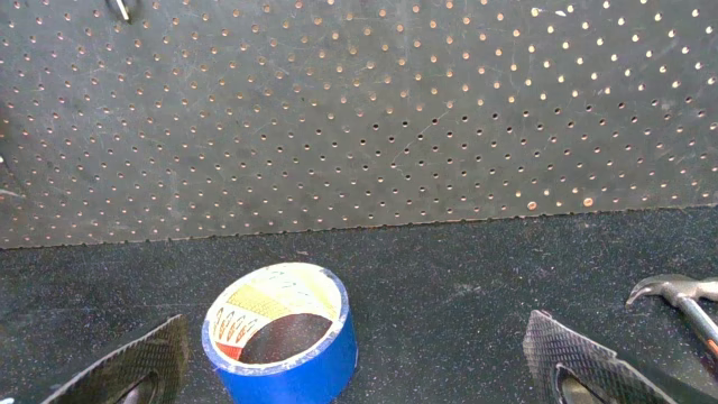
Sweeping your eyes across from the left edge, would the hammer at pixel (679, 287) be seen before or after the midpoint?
after

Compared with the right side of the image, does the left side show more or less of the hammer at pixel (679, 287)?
less

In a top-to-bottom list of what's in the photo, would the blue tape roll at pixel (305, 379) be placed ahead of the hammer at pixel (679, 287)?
no

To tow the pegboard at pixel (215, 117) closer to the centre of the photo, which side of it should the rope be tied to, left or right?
right

